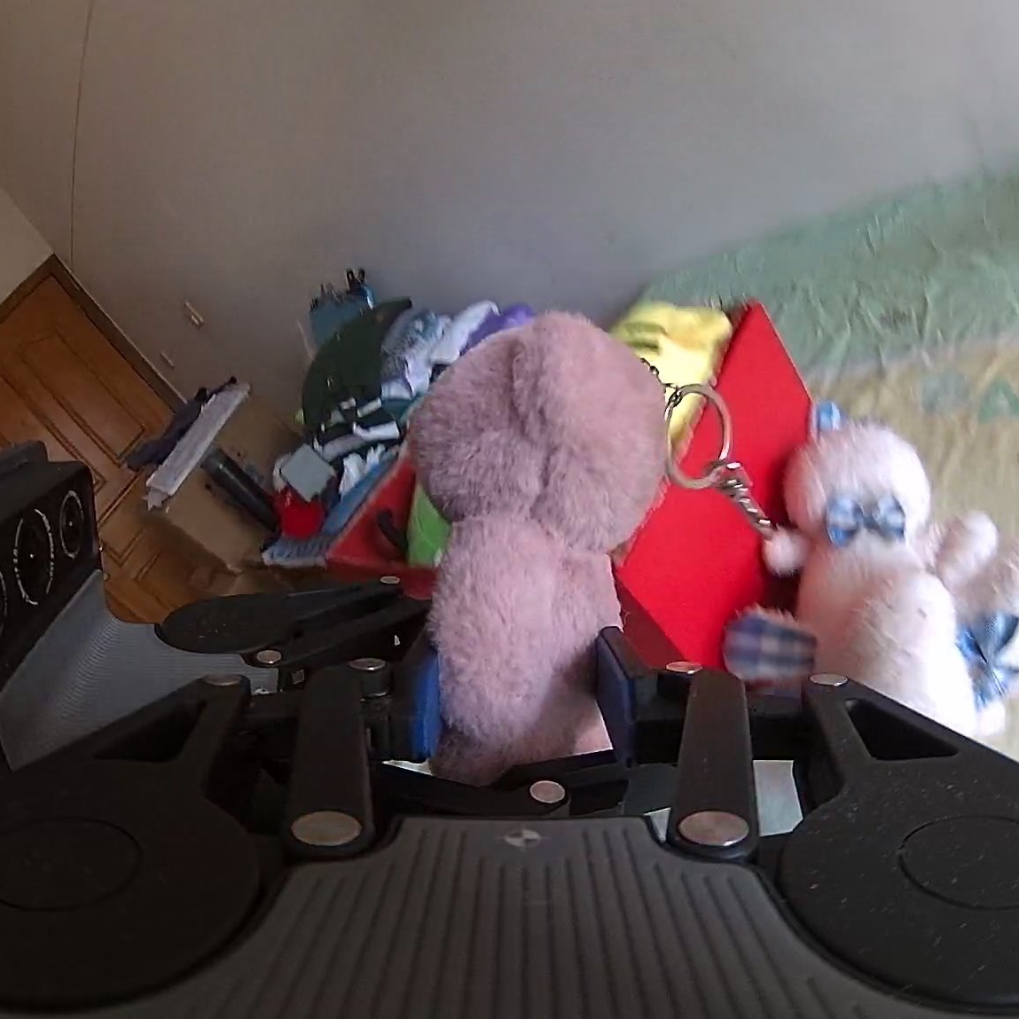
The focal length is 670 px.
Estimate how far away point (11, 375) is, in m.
2.103
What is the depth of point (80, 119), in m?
1.259
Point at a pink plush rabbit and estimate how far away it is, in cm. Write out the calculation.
Pixel: (540, 441)
Edge pixels: (530, 324), (560, 756)
Span in the image = sqrt((560 - 530)^2 + (756 - 324)^2) = 433 px
Real span: about 8.9 cm
Distance from the camera = focal length * real span / span in the image = 670 * 8.9 / 433 = 13.8 cm
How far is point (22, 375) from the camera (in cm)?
213.7
